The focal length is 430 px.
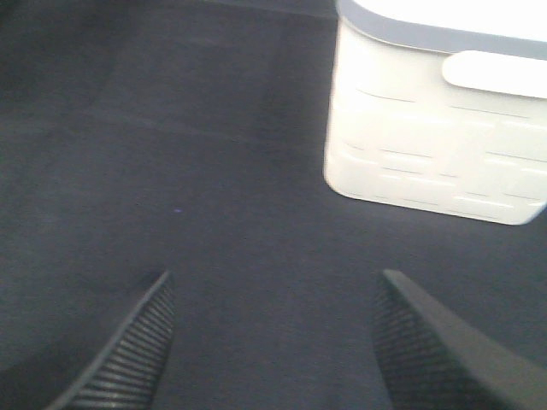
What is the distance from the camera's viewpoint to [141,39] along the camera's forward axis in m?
0.617

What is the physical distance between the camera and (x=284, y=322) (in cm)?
36.7

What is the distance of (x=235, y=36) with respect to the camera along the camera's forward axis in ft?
2.086

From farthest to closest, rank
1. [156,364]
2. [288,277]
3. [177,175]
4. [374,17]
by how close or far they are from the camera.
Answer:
[177,175] → [288,277] → [374,17] → [156,364]

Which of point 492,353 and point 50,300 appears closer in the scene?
point 492,353

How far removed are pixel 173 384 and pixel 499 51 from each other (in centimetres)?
33.0

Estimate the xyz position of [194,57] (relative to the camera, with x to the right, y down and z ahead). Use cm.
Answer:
(-11.0, -18.4, 59.7)

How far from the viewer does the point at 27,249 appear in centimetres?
39.9

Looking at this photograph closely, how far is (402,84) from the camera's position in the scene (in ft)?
1.019

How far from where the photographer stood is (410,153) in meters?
0.371

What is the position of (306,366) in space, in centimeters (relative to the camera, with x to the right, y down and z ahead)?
(2.6, 14.2, 34.5)

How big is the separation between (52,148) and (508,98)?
44.7 centimetres

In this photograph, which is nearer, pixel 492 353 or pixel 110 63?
pixel 492 353

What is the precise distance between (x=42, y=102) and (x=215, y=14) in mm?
293

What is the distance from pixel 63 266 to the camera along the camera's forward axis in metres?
0.390

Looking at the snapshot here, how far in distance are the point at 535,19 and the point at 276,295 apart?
281 mm

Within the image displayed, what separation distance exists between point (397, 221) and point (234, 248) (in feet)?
0.552

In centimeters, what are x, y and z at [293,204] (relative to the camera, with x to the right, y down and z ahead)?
(2.1, 1.5, 44.6)

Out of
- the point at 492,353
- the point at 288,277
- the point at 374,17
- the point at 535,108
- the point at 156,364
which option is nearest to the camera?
the point at 492,353

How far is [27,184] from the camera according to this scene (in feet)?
1.462

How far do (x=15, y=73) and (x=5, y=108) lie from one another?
0.067 metres

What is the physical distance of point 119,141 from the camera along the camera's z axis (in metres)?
0.491

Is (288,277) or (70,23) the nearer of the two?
(288,277)
